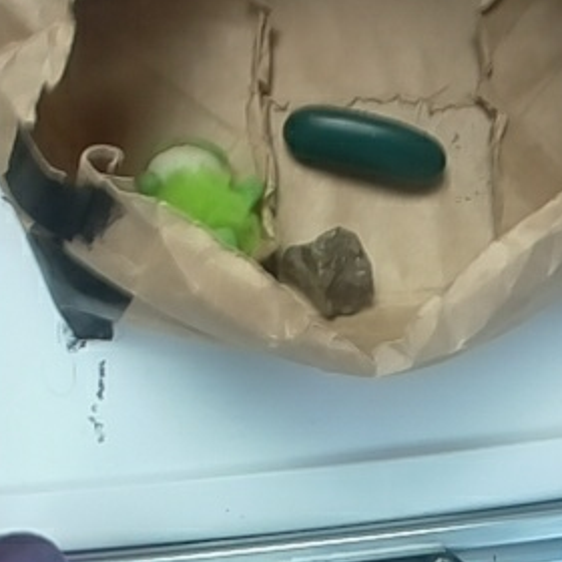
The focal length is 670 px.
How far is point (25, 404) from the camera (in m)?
0.295
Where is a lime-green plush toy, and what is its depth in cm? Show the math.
Location: (187, 175)
Opposite edges: (155, 156), (259, 220)
Apparent span = √((259 - 155)² + (220 - 156)²) = 122 px
Actual span ≈ 4.9 cm
Distance = focal length · actual span / apparent span = 670 · 4.9 / 122 = 26.9 cm
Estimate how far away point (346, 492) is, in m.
0.286
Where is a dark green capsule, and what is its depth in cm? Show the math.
Location: (364, 145)
Opposite edges: (283, 126), (443, 164)
Apparent span = √((443 - 283)² + (164 - 126)²) = 164 px
Actual span ≈ 7.2 cm
Distance = focal length · actual span / apparent span = 670 · 7.2 / 164 = 29.4 cm
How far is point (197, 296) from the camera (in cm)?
17.3
